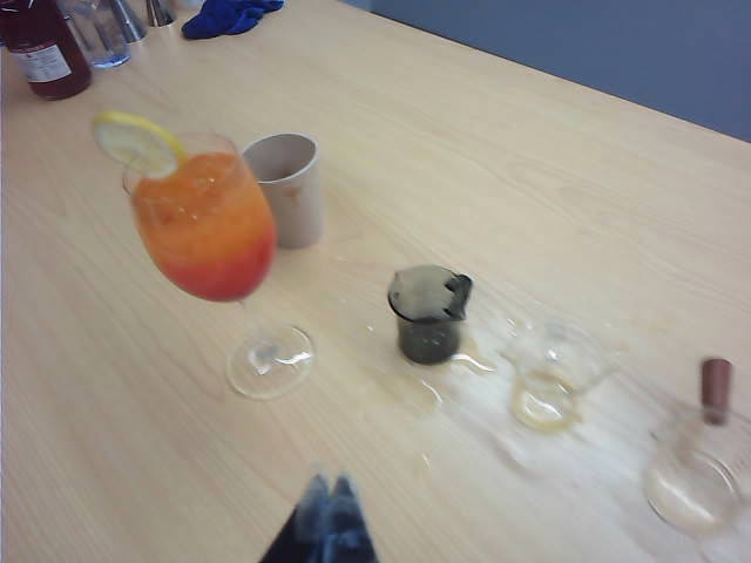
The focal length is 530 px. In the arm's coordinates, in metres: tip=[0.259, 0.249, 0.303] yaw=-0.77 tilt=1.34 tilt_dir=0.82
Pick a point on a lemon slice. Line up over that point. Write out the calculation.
Lemon slice: pixel (129, 137)
Spot straight below the gripper: below the image
Offset right in the image: about -0.139 m
Offset up in the image: about 0.223 m
Image right, in the arm's axes = (cos(yaw), sin(yaw)) = (cos(-0.77), sin(-0.77)) = (0.718, -0.696)
Image up, in the arm's axes = (-sin(yaw), cos(yaw)) = (0.696, 0.718)
Move = offset right * image right + offset up * image up = -0.139 * (0.718, -0.696) + 0.223 * (0.696, 0.718) = (0.055, 0.257) m
New position = tip + move = (0.259, 0.249) + (0.055, 0.257) = (0.314, 0.506) m
Distance to move = sqrt(0.055^2 + 0.257^2) = 0.263 m
Already lined up (within 0.02 m)? 0.263 >= 0.02, so no
